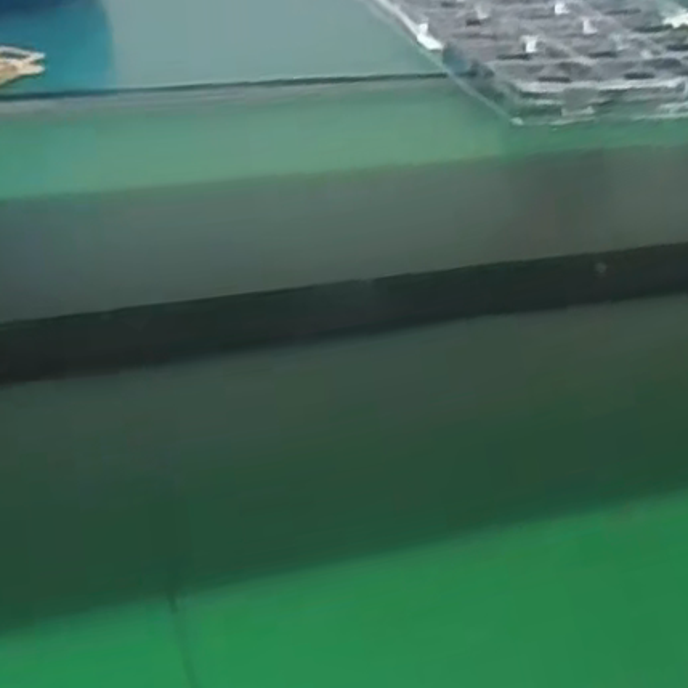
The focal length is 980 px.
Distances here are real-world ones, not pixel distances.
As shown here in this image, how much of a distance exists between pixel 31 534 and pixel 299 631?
8.94 inches

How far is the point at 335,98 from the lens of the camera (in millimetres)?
858

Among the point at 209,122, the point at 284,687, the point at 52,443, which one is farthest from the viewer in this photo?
the point at 209,122

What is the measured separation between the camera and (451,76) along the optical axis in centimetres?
85.6

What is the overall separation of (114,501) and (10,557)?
2.58 inches

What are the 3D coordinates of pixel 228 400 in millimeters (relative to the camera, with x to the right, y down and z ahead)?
(-71, 35, 601)

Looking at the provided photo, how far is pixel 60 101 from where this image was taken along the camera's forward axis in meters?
0.792

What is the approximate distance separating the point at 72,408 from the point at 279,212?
1.200ft

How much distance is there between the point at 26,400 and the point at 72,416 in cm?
2.7

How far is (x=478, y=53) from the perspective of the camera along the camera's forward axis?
2.865 feet

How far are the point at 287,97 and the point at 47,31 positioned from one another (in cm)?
30.8

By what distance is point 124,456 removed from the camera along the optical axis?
58.5 centimetres

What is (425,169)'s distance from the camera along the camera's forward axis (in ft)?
2.948

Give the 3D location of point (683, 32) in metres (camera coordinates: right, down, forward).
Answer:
(0.329, -0.299, 0.956)

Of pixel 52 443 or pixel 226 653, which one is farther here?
pixel 52 443

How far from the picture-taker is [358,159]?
886mm

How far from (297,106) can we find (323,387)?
0.340 metres

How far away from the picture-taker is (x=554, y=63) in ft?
2.843

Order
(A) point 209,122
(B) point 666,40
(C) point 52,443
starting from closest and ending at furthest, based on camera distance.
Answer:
(C) point 52,443 → (A) point 209,122 → (B) point 666,40

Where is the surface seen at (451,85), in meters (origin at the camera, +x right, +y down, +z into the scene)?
(0.093, -0.222, 0.860)

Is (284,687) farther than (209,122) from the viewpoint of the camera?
No

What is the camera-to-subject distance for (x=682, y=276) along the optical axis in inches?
24.57

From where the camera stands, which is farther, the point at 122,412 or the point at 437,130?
the point at 437,130
